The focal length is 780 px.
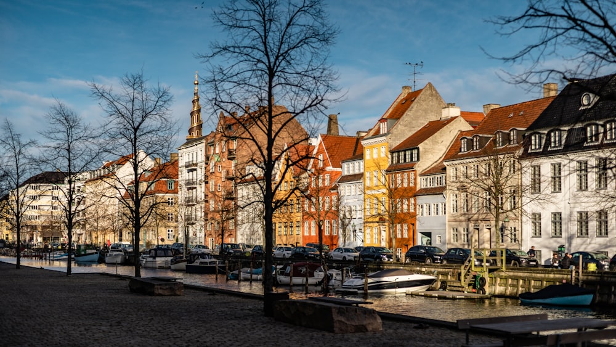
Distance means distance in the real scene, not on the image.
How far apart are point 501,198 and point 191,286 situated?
108 feet

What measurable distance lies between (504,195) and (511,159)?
339cm

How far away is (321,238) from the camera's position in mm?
74625

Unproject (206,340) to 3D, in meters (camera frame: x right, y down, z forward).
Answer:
(-2.38, 3.91, 18.19)

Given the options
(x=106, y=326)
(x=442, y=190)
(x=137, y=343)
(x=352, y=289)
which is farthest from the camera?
(x=442, y=190)

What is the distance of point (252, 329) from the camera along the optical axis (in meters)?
20.4

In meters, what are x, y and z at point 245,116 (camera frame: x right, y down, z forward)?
(-2.12, -1.95, 26.36)

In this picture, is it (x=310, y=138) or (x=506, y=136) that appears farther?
(x=506, y=136)

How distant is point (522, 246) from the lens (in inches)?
2606

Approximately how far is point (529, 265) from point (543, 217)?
9538mm

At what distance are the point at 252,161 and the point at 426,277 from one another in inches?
1075

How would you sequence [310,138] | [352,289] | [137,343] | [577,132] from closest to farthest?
[137,343] < [310,138] < [352,289] < [577,132]

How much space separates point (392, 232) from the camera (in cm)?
7469

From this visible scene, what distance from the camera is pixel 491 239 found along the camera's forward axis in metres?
70.0

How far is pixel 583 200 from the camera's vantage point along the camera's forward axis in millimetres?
60906

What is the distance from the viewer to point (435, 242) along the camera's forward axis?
7856 cm

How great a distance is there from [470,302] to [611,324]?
78.7 ft

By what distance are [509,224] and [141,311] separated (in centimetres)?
4792

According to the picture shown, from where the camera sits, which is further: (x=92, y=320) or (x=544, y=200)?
(x=544, y=200)

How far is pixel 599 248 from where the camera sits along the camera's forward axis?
193 ft

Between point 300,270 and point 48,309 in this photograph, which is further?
point 300,270

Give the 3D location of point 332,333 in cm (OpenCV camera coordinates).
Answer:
(61, 401, 1952)

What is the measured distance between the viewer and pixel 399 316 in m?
22.6
